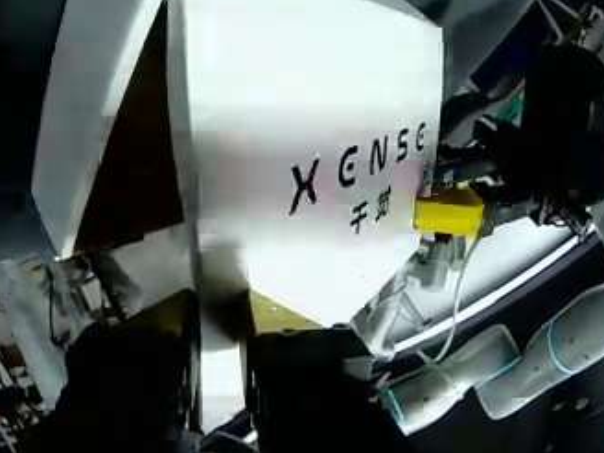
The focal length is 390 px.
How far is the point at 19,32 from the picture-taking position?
0.09 metres

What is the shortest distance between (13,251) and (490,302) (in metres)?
5.41

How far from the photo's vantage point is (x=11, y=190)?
0.15 meters

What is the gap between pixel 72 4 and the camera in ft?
0.28

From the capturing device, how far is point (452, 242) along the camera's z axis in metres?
1.51

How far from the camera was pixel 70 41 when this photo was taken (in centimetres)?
9.0

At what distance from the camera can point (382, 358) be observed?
154.9 cm

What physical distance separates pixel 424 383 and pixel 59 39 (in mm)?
685

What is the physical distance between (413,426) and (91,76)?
2.248 feet

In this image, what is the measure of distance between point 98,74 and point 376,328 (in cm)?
155.9

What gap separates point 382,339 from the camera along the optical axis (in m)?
1.54

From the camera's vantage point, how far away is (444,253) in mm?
1475

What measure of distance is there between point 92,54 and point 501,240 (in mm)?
5059

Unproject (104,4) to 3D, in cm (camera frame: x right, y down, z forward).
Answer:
(-4.8, -5.5, 7.6)

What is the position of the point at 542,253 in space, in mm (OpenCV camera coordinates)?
(3093, 491, 4307)

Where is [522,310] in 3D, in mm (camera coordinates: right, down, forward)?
(2859, 1188, 4381)

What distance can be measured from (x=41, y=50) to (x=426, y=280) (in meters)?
1.52

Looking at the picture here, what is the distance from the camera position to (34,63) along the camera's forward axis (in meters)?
0.10
